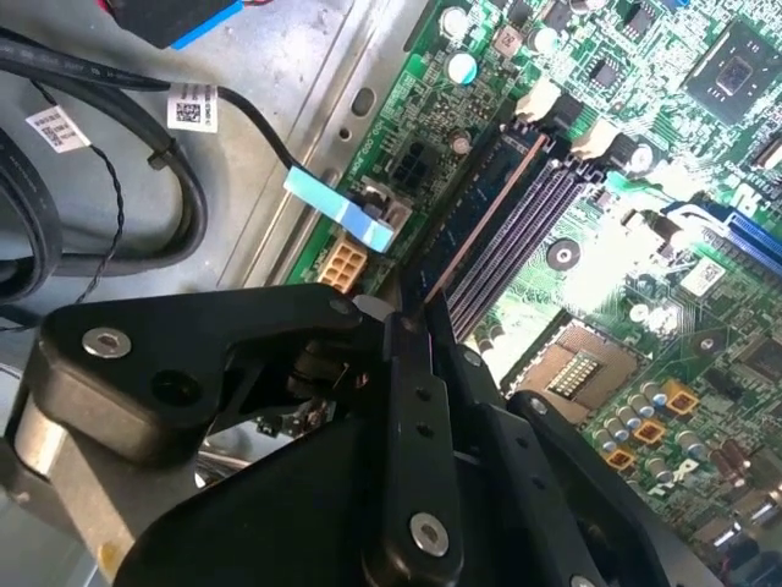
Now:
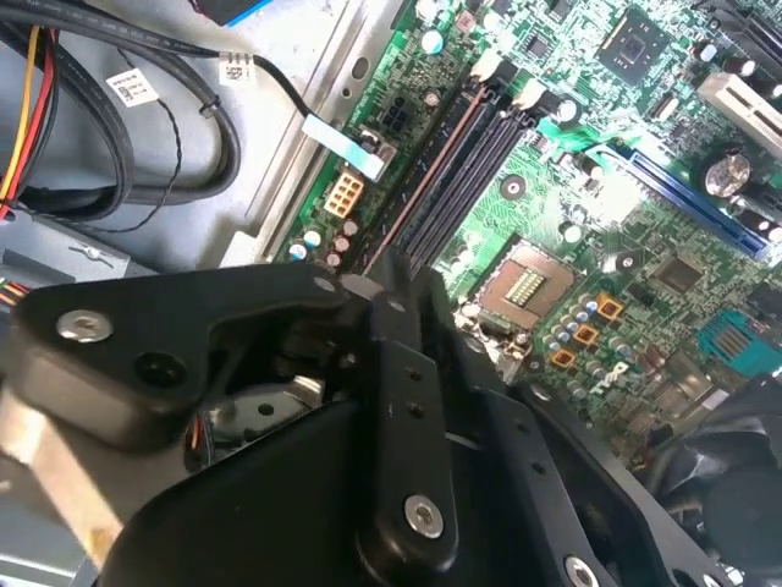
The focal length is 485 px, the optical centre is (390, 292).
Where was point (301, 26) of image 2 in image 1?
[284, 47]
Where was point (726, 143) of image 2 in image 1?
out of view
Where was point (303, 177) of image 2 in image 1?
[289, 241]
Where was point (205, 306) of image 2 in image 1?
on the gripper
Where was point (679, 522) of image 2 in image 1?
out of view
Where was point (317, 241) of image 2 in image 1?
hidden
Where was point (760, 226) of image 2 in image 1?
out of view
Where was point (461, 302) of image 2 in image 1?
hidden
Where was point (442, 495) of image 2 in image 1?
on the gripper
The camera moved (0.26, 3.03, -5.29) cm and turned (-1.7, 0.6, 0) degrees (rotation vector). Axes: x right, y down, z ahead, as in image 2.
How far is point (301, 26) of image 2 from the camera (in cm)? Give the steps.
Match in image 1: (284, 47)
Lens distortion: small
Without the rotation = (284, 47) rotated by (1.7, -0.6, 0) degrees = (277, 28)
Shift in x = 277 - 301 = -24 px
Pixels from centre = 277 - 390 = -113 px
Depth = (focal length × move right - pixels from centre × move ahead) / shift = (485 × 0.26 - (-113) × (-5.29)) / (-24) = (126.1 - 597.77) / (-24) = -471.67 / (-24) = 19.7 cm
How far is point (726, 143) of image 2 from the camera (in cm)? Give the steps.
Match in image 1: out of view, so can't triangulate
Depth ≈ 21.6 cm
